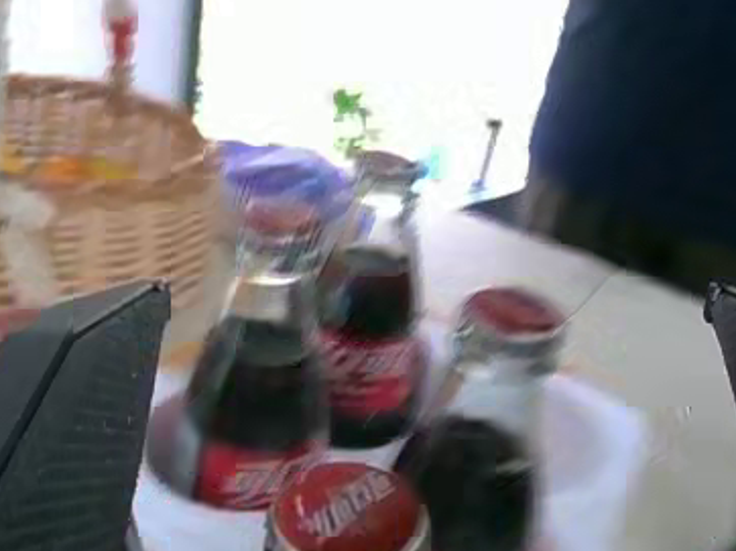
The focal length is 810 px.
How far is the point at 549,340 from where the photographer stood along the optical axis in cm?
21.5

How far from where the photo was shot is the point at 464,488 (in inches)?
9.08

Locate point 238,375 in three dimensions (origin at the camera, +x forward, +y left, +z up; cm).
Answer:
(25.3, 4.0, -3.1)

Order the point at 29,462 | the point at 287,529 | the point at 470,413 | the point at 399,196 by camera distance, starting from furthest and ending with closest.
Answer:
1. the point at 399,196
2. the point at 470,413
3. the point at 287,529
4. the point at 29,462

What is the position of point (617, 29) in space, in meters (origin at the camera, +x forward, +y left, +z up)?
(0.806, -0.253, 0.251)

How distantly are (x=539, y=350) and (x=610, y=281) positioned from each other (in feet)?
2.032

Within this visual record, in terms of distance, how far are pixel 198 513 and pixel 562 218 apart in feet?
2.220

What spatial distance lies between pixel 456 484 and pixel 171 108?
43.5cm

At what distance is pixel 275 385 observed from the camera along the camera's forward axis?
0.254 metres

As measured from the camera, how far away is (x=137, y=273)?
476 mm

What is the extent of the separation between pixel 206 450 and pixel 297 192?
0.408 meters

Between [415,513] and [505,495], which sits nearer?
[415,513]

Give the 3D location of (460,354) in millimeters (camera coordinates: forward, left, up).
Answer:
(224, -26, -22)

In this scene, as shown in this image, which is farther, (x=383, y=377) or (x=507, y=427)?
(x=383, y=377)

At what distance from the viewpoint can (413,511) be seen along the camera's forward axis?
0.502 ft

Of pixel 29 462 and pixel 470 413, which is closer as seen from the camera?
pixel 29 462

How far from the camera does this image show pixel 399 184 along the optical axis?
320mm

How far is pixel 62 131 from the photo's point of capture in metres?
0.597

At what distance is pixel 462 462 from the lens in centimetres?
23.0

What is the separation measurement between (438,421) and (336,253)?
4.44 inches

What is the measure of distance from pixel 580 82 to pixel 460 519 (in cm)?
69.2

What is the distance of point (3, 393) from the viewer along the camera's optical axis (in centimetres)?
6.8

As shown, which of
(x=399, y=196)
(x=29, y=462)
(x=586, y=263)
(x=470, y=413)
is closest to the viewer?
(x=29, y=462)
